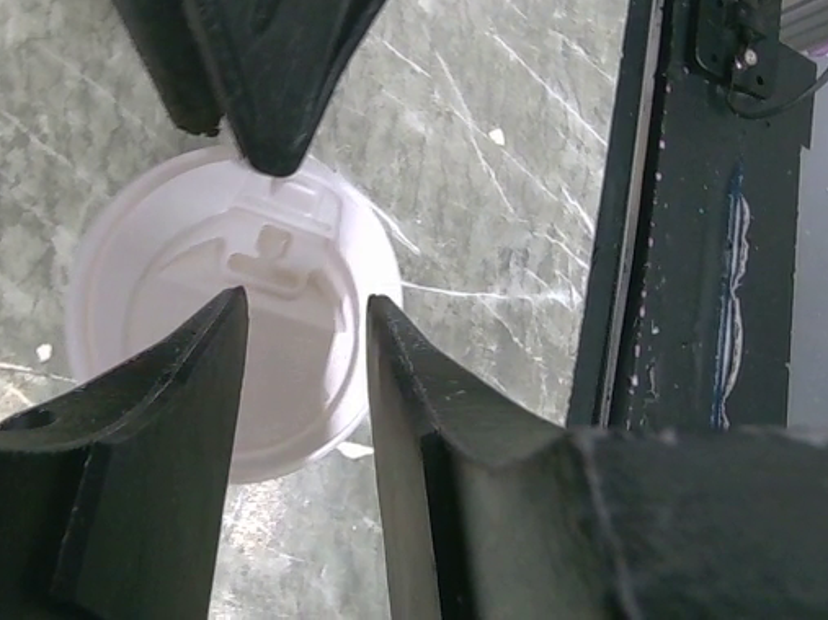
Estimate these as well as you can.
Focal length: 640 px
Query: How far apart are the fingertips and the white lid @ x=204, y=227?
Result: 0.042 m
